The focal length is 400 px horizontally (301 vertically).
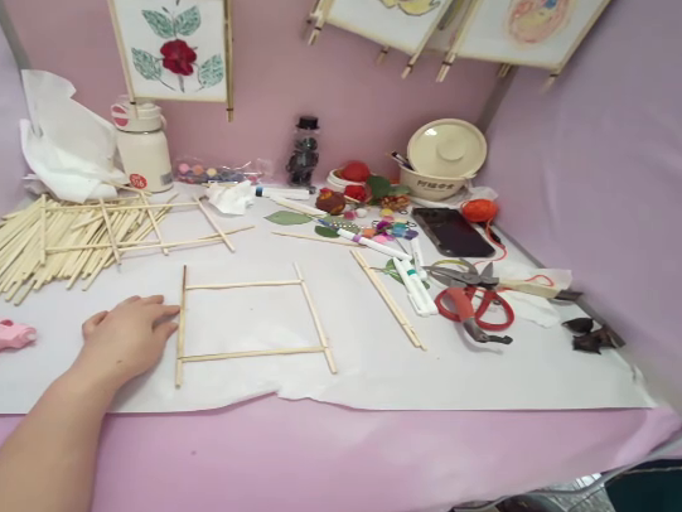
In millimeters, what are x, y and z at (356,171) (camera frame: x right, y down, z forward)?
(20, -201, 800)

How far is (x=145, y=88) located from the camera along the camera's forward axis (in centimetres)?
54.5

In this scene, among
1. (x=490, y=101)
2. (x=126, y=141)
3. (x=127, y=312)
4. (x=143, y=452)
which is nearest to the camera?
(x=143, y=452)

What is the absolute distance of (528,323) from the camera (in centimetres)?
52.3

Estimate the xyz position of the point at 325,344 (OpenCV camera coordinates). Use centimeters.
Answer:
(-1.8, 12.6, 42.0)

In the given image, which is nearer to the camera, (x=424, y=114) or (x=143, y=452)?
(x=143, y=452)

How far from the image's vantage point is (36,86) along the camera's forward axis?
0.616m

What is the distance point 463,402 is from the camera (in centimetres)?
39.3

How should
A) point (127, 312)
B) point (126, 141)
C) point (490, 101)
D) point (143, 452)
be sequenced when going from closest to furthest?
point (143, 452)
point (127, 312)
point (126, 141)
point (490, 101)

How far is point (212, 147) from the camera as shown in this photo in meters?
0.769

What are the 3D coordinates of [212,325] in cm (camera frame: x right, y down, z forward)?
(-14.1, 10.1, 41.6)

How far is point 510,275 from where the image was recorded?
597 millimetres

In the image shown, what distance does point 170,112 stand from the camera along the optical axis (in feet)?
2.362

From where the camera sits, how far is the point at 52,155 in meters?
0.595

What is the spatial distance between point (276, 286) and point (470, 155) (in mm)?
496

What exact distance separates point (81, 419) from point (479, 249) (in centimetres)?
60.3

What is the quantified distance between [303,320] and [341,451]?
0.603 feet

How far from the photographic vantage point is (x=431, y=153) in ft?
2.525

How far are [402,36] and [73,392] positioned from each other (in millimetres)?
640

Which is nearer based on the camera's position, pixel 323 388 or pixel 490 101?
pixel 323 388

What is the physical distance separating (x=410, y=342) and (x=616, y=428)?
223mm

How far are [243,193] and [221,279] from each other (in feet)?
0.836
